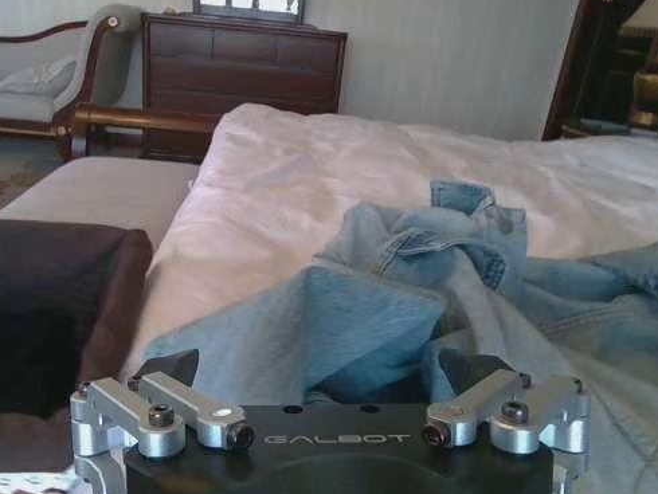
depth diff the spot at pixel [155, 192] - the jacket sleeve located at [331, 332] (m)	1.02
3D distance between the spot at pixel [155, 192] and the spot at pixel [3, 169] (m)	1.90
spatial distance the jacket sleeve located at [331, 332] to the spot at pixel [629, 176] (m)	1.35
the spot at pixel [555, 83] camera distance (m)	3.73
the spot at pixel [629, 176] z distance from camera (m)	1.39
the spot at pixel [482, 164]/the spot at pixel [3, 169] farther from lens	spot at pixel [3, 169]
